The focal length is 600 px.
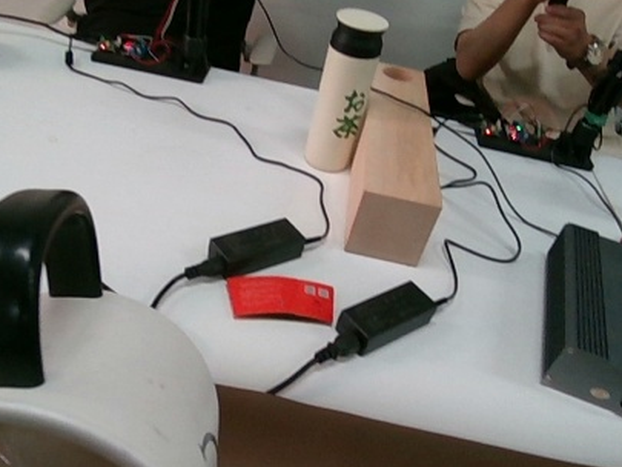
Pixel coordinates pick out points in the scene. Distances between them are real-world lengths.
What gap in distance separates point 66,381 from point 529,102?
164.2 cm

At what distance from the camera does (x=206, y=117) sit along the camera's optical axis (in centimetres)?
94.5

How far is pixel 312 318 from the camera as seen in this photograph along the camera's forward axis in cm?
64.3

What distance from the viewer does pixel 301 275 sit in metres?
0.70

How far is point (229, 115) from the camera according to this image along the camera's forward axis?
0.96 metres

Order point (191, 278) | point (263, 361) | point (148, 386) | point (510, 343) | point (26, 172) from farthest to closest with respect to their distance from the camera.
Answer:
1. point (26, 172)
2. point (510, 343)
3. point (191, 278)
4. point (263, 361)
5. point (148, 386)

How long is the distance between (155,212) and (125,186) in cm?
6.6

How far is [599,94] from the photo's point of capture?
1.03m

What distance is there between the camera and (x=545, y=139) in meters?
1.11

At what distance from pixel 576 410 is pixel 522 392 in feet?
0.18

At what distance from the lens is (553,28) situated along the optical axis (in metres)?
1.17

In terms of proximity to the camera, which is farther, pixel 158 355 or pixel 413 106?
pixel 413 106

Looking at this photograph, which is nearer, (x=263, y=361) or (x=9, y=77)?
(x=263, y=361)

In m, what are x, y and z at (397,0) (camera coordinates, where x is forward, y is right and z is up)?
(1.985, 0.267, 0.736)

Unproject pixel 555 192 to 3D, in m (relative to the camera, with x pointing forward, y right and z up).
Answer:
(0.994, 0.385, 0.062)

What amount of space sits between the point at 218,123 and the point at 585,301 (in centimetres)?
57.1

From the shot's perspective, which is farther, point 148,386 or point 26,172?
point 26,172

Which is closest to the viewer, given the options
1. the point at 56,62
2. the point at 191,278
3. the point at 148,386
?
the point at 148,386

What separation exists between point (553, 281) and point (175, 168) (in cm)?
50.6

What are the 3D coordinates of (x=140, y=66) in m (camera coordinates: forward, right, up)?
(1.020, -0.294, 0.286)

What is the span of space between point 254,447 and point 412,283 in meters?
0.28

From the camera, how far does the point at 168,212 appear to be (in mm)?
732

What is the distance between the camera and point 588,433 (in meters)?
0.61
